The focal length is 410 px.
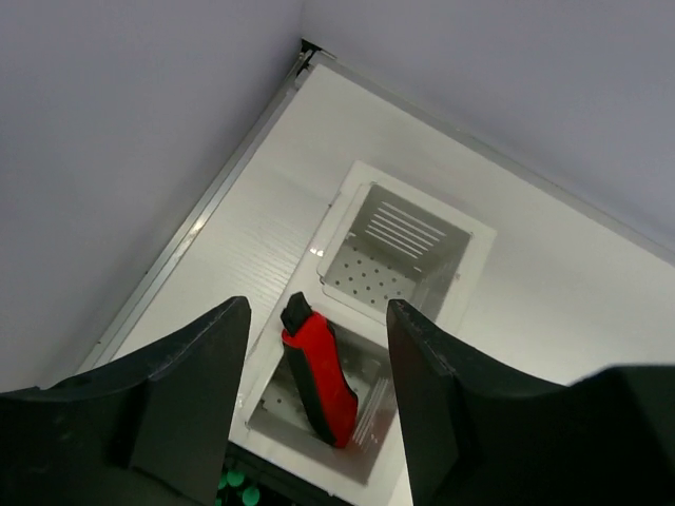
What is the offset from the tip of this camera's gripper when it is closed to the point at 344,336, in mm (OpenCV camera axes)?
(13, 34, 123)

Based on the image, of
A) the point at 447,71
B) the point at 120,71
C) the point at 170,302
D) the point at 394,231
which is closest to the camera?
the point at 120,71

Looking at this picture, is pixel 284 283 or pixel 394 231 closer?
pixel 394 231

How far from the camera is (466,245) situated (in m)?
0.268

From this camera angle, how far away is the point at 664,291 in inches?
16.61

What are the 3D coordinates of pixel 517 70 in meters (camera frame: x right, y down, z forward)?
(0.160, -0.165, 0.356)

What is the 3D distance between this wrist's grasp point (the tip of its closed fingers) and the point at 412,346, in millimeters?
50

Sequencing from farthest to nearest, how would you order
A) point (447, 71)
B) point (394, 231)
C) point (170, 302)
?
1. point (447, 71)
2. point (170, 302)
3. point (394, 231)

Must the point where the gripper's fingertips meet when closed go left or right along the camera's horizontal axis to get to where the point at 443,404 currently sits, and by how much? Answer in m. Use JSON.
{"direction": "right", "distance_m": 0.027}

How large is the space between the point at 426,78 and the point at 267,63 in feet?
0.528

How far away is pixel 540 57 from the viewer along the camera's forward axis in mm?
335

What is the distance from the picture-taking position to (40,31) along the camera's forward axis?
0.617 ft

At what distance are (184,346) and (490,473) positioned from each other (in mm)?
70

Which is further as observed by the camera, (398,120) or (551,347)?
(398,120)

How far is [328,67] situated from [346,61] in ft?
0.070

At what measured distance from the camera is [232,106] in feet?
1.295

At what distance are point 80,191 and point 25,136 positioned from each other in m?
0.062

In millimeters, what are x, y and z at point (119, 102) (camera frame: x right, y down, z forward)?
(-135, -99, 259)

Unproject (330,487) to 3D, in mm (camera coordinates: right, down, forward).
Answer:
(-1, 124, 223)

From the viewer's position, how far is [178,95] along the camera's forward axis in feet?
1.023

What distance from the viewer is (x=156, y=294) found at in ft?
1.199

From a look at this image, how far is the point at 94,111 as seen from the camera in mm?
243

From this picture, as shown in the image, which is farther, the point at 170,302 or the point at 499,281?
the point at 499,281

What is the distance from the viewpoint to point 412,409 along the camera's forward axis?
10.8 centimetres

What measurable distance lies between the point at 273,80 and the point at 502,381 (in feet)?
1.435

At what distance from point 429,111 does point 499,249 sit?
0.546 feet

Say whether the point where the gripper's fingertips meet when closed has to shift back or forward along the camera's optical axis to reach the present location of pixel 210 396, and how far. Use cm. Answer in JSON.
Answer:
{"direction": "back", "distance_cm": 4.2}
